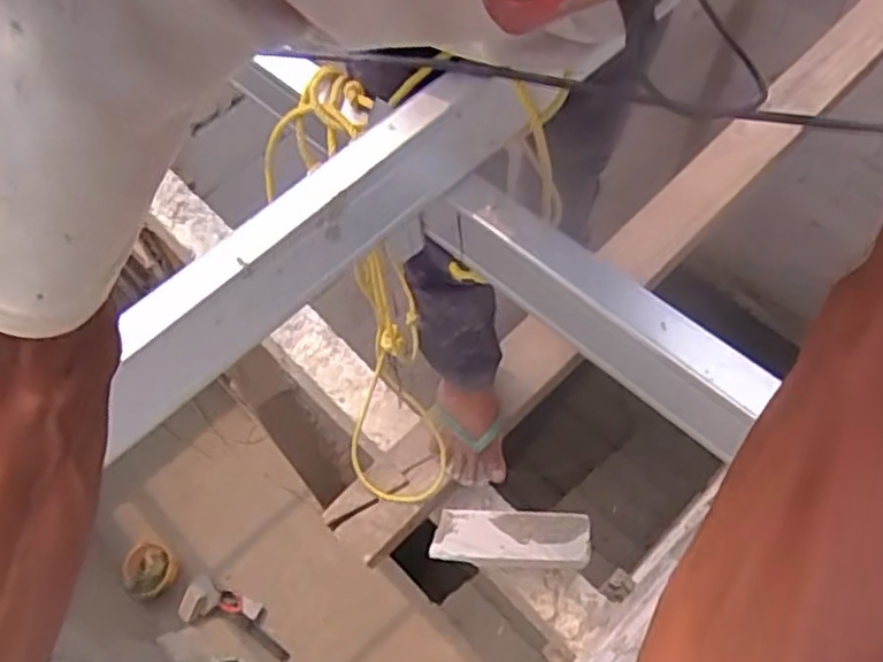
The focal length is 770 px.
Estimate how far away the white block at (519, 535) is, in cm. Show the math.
Edges: (432, 539), (590, 543)
Physical size: about 25.9 cm
Size in pixels = sqrt((590 - 432)^2 + (543 - 539)^2) = 158 px
Depth = focal length * physical size / size in pixels = 770 * 25.9 / 158 = 126.2 cm
